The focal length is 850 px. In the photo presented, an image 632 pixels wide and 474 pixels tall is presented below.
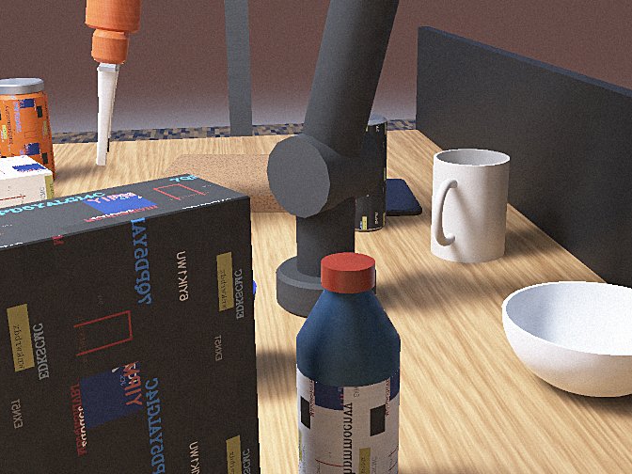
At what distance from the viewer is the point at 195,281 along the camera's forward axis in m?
0.402

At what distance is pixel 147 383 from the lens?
39.9 cm

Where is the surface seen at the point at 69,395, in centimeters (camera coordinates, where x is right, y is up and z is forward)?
(-10.9, -7.0, 37.5)

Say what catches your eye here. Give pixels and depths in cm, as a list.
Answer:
- bowl [596, 330]: 70.7 cm
- jar [22, 120]: 119.1 cm
- box [11, 182]: 104.7 cm
- bottle [348, 375]: 46.4 cm

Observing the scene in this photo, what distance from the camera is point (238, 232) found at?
41.1 cm

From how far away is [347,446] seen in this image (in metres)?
0.478

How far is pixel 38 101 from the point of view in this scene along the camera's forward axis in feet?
3.937

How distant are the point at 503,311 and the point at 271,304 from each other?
24.3 centimetres

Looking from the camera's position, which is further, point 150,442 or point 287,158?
point 287,158

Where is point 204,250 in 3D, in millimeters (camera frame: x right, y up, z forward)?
(-52, -6, 401)

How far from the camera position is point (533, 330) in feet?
2.299

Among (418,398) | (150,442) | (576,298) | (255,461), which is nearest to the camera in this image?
(150,442)

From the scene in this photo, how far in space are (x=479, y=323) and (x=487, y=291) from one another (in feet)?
0.258

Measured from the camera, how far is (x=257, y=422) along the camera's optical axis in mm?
448

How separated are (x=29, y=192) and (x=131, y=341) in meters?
0.734

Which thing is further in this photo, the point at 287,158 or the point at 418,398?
the point at 287,158

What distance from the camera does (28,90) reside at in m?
1.189

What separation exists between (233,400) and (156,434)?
44 mm
